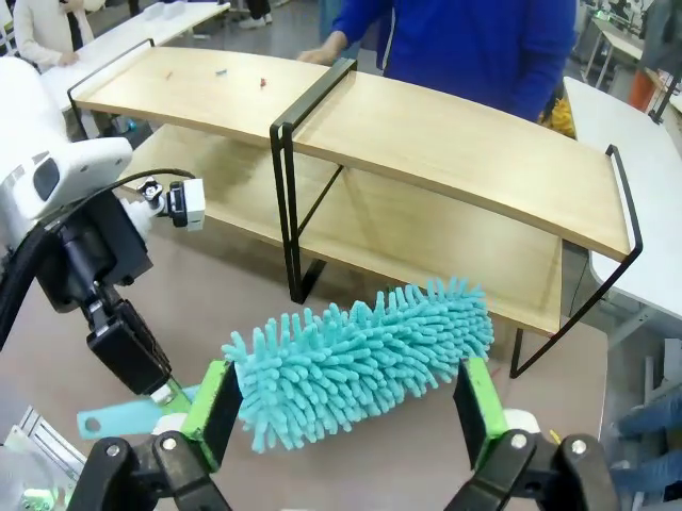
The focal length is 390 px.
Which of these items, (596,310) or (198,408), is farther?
(596,310)

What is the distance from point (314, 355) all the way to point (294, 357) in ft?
0.054

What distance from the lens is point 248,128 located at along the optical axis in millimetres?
411

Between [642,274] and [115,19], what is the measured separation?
5188 millimetres

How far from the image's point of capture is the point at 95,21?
11.184 feet

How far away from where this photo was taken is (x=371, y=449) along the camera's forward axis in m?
0.529

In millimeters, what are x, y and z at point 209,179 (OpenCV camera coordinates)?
(-227, -143, 624)

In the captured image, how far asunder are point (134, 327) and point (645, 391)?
1971 millimetres

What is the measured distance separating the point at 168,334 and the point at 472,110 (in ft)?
1.970

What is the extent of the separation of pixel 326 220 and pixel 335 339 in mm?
286

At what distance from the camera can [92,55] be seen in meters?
1.383

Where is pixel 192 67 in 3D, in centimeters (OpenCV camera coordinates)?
(-23.2, -30.3, 51.2)

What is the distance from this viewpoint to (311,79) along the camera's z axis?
1.594 ft

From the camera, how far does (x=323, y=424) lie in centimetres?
29.1

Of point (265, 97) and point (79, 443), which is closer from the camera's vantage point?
point (265, 97)

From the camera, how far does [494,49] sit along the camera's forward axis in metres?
0.677

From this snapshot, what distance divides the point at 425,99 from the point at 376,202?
190 mm

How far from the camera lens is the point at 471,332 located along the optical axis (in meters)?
0.367

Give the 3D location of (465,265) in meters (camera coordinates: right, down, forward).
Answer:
(0.177, 0.004, 0.532)

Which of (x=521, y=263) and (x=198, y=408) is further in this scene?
(x=521, y=263)

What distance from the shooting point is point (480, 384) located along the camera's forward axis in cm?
11.1

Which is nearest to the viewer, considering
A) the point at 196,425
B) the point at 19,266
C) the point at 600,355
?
the point at 196,425

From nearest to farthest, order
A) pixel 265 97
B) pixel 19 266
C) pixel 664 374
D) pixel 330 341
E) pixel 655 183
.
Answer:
pixel 19 266 < pixel 330 341 < pixel 265 97 < pixel 655 183 < pixel 664 374
